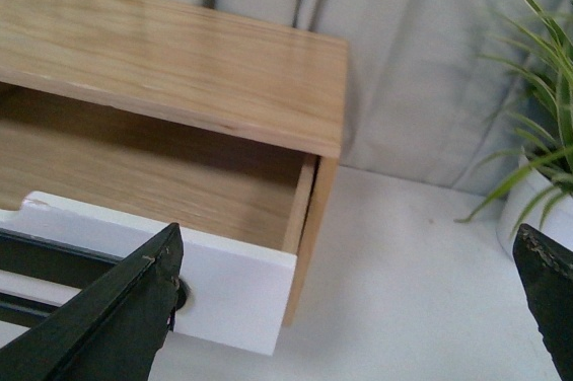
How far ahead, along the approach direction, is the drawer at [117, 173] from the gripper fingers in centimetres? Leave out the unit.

20.3

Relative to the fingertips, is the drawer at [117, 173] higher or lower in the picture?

higher

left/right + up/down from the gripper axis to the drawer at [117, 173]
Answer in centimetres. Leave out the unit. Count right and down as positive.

[-16.9, 12.2]

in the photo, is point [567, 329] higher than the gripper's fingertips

no

